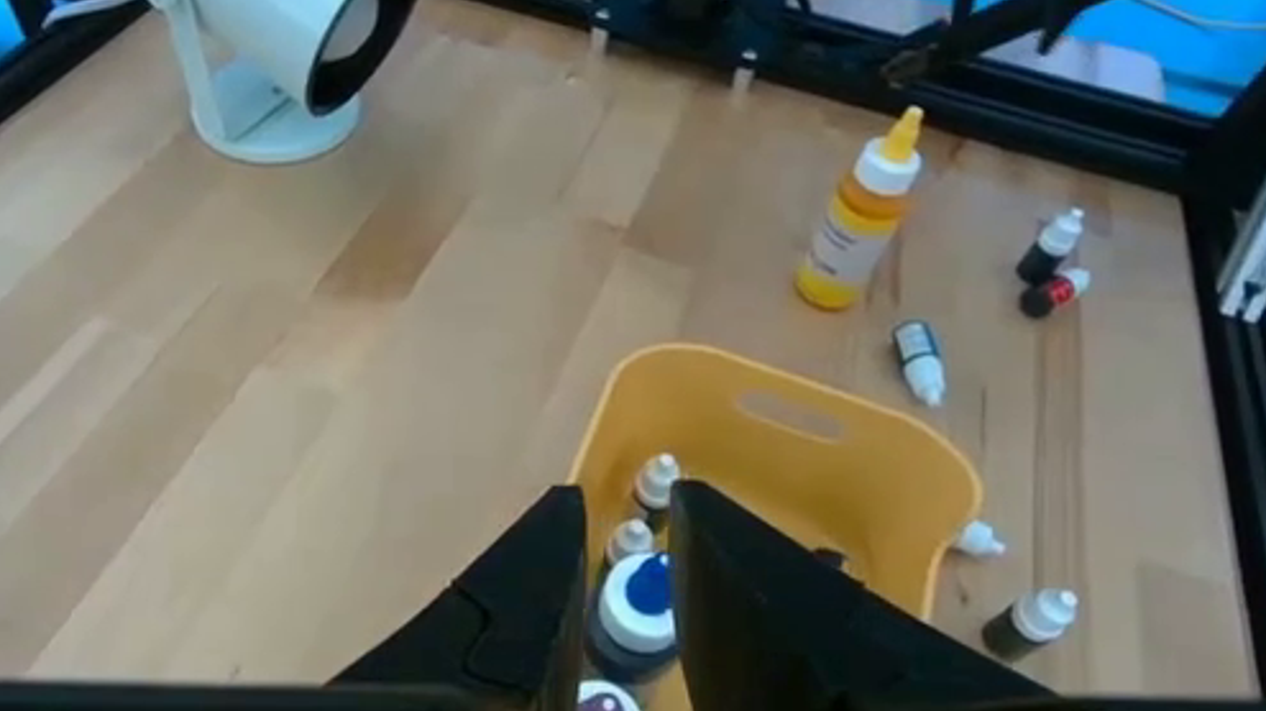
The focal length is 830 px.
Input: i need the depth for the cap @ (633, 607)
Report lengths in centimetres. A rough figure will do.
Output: Approx. 25 cm.
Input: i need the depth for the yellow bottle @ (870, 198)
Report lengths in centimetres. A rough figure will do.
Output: Approx. 40 cm.
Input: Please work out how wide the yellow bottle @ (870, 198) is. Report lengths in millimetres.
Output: Approx. 34 mm.
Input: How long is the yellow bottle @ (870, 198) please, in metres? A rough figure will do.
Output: Approx. 0.11 m.
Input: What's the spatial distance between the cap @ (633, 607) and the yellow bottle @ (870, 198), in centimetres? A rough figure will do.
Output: Approx. 26 cm.
